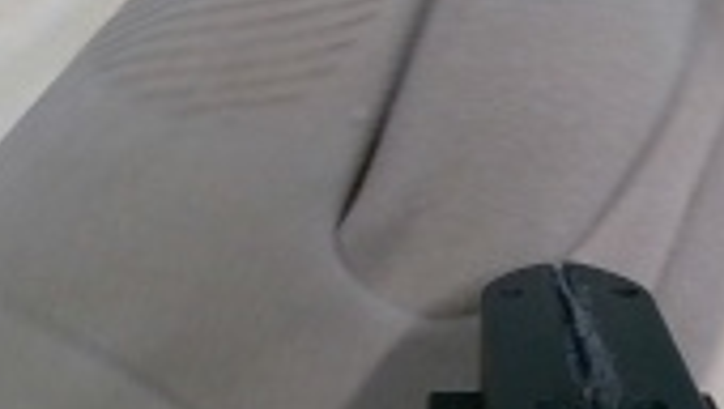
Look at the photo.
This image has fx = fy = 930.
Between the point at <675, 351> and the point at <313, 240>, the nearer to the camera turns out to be the point at <675, 351>.
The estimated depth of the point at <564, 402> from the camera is 3.1 in.
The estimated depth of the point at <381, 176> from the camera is 4.7 in.
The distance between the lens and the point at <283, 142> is 4.7 in.
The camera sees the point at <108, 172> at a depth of 4.9 in.
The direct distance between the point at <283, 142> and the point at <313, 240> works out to 0.6 in.
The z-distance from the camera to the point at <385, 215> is 4.5 in.
